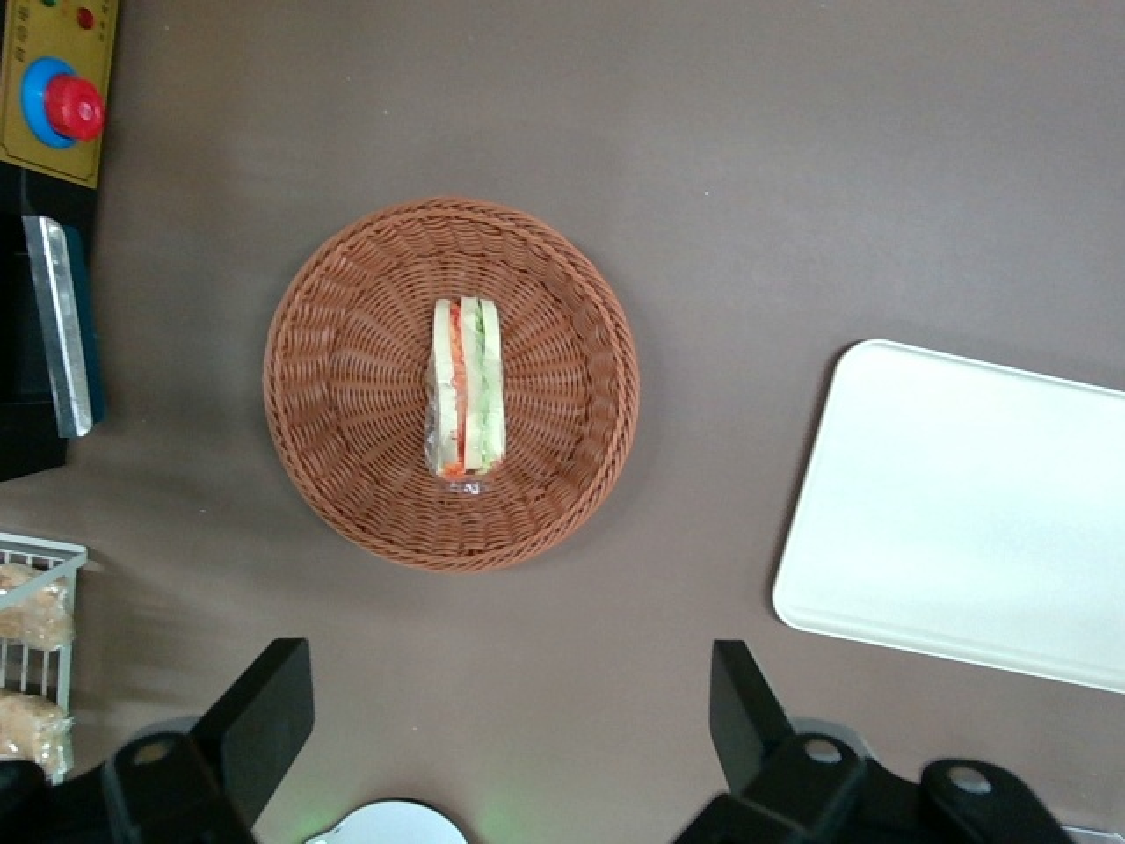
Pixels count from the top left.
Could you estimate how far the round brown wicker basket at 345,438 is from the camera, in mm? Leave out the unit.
582
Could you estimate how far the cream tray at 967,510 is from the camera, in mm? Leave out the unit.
595
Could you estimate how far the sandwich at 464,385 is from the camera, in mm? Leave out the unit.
498
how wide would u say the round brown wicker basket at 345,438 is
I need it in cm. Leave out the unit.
29.4
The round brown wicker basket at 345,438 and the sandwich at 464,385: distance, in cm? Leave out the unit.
14.8
